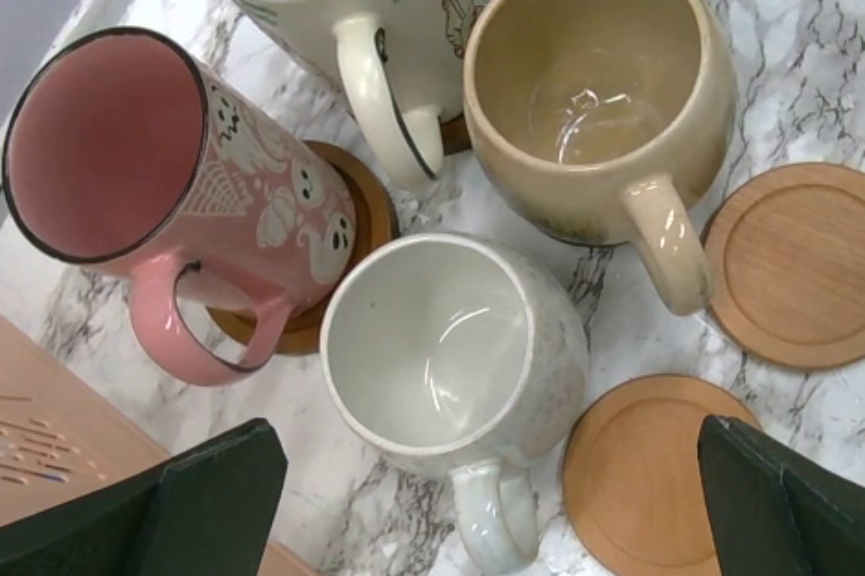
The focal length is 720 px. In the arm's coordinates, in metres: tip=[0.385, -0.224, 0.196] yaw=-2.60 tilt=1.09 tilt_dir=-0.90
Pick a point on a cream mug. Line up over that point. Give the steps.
Cream mug: pixel (453, 345)
Spot straight below the gripper: (605, 464)
Error right in the picture ≈ -0.065 m
Error up in the picture ≈ 0.053 m
Picture right, in the arm's axes = (cos(yaw), sin(yaw)) = (cos(-2.60), sin(-2.60)) = (-0.857, -0.516)
Picture up, in the arm's axes = (-sin(yaw), cos(yaw)) = (0.516, -0.857)
Move = error right × picture right + error up × picture up = -0.065 × (-0.857, -0.516) + 0.053 × (0.516, -0.857) = (0.083, -0.012) m
Target = tip + move = (0.385, -0.224) + (0.083, -0.012) = (0.468, -0.236) m
Length of the move = √(0.083² + (-0.012)²) = 0.084 m
Lined up before the move (within 0.02 m)? 0.084 ≥ 0.02, so no
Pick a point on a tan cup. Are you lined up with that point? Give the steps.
Tan cup: pixel (600, 94)
Spot straight below the gripper: (605, 464)
Error right in the picture ≈ 0.006 m
Error up in the picture ≈ 0.165 m
Picture right, in the arm's axes = (cos(yaw), sin(yaw)) = (cos(-2.60), sin(-2.60)) = (-0.857, -0.516)
Picture up, in the arm's axes = (-sin(yaw), cos(yaw)) = (0.516, -0.857)
Move = error right × picture right + error up × picture up = 0.006 × (-0.857, -0.516) + 0.165 × (0.516, -0.857) = (0.080, -0.145) m
Target = tip + move = (0.385, -0.224) + (0.080, -0.145) = (0.465, -0.369) m
Length of the move = √(0.080² + (-0.145)²) = 0.166 m
Lined up (within 0.02 m)? 0.166 ≥ 0.02, so no
